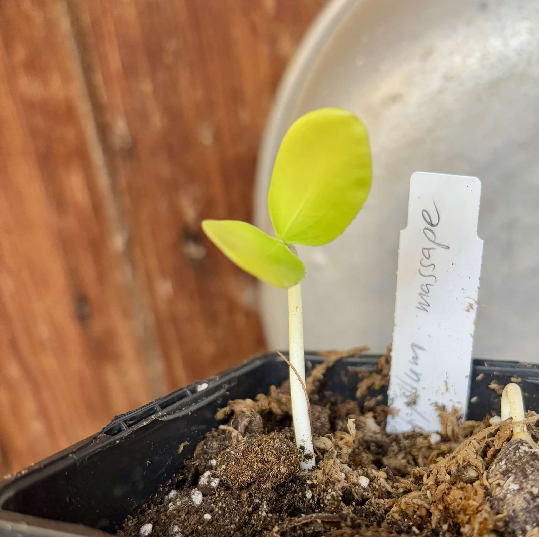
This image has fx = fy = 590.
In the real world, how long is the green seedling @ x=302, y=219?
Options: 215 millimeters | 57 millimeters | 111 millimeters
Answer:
57 millimeters
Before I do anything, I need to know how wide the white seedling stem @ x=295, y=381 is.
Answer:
3 millimeters
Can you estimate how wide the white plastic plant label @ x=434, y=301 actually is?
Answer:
16 millimeters
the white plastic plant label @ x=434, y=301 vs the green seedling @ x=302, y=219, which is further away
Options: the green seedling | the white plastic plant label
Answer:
the white plastic plant label
